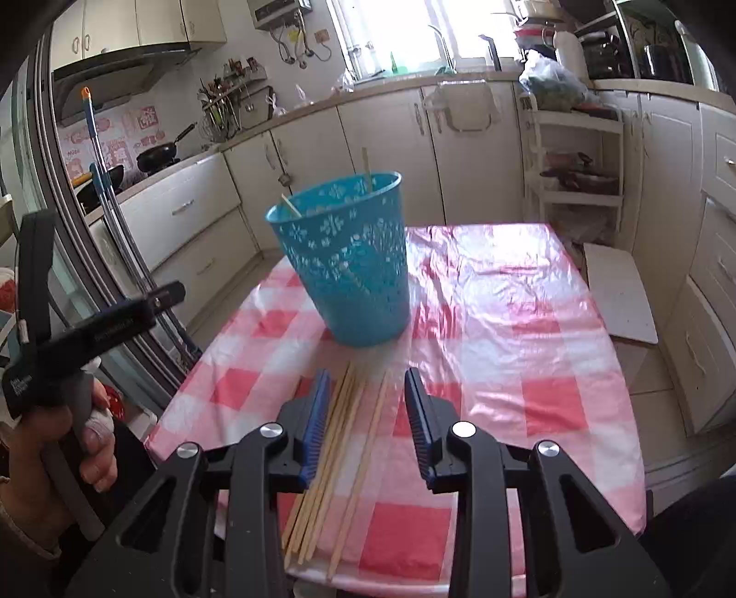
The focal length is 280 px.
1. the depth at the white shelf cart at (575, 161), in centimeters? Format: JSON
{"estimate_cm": 73.9}
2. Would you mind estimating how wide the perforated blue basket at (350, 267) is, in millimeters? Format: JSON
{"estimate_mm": 110}
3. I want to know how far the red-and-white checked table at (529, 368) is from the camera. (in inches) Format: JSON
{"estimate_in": 8.9}
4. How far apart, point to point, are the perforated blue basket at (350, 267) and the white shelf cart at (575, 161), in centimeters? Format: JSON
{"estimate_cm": 107.0}
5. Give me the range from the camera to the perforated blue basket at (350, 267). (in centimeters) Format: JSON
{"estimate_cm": 23.8}
